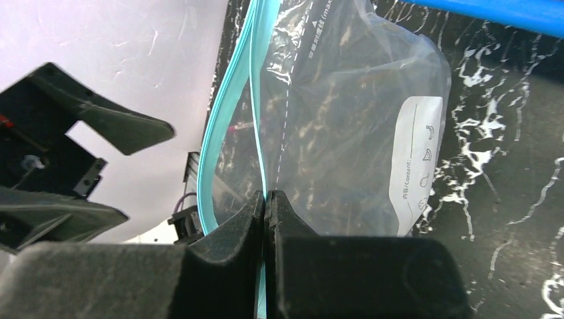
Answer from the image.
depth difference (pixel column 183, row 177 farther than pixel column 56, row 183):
0.60 meters.
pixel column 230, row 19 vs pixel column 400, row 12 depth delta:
0.30 meters.
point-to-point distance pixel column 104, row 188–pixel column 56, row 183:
0.54 meters.
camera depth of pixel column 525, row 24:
0.18 meters.
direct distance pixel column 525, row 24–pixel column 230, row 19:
0.61 meters.
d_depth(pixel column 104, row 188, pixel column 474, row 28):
0.41 meters.
